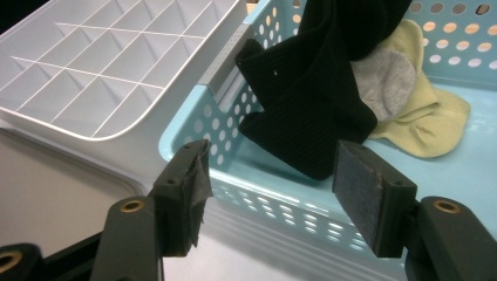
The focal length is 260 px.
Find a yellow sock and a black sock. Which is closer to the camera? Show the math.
Yellow sock: at (428, 123), depth ≈ 21.3 cm
Black sock: at (317, 98), depth ≈ 18.6 cm
Compare the depths: 18.6 < 21.3
Answer: black sock
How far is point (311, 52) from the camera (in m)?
0.183
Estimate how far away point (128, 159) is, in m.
0.214
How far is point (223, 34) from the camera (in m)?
0.253
